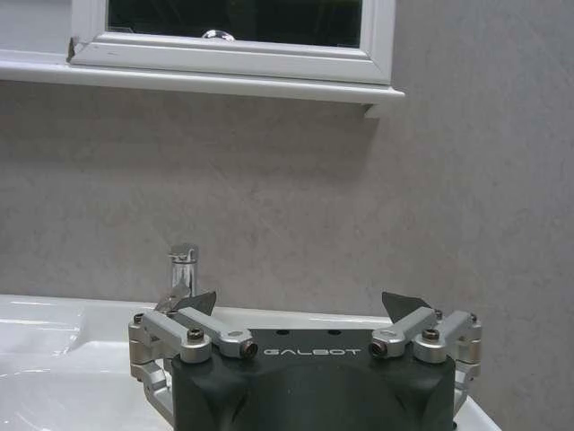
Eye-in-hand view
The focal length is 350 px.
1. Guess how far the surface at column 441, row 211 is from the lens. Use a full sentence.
From the look of it, the surface at column 441, row 211 is 643 mm from the camera.
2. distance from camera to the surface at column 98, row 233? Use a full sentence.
The distance from the camera to the surface at column 98, row 233 is 640 mm.
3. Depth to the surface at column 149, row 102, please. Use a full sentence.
The range from the camera to the surface at column 149, row 102 is 628 mm.
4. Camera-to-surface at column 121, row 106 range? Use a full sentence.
Looking through the camera, the surface at column 121, row 106 is about 629 mm away.
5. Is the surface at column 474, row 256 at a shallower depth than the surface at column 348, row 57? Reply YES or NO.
NO
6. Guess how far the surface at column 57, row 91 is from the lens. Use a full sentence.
The range from the camera to the surface at column 57, row 91 is 627 mm.
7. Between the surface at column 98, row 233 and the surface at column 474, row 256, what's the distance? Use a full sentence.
The 3D distance between the surface at column 98, row 233 and the surface at column 474, row 256 comes to 697 mm.
